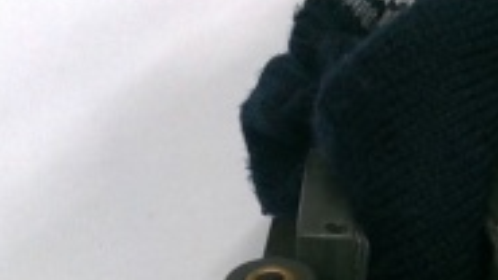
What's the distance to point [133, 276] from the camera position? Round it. about 18 cm
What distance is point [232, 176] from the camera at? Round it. about 19 cm
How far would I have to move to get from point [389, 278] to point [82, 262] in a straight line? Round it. about 12 cm
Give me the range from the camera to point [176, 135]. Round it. about 20 cm
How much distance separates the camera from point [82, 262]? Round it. about 18 cm
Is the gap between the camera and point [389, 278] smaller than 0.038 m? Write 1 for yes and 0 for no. 0
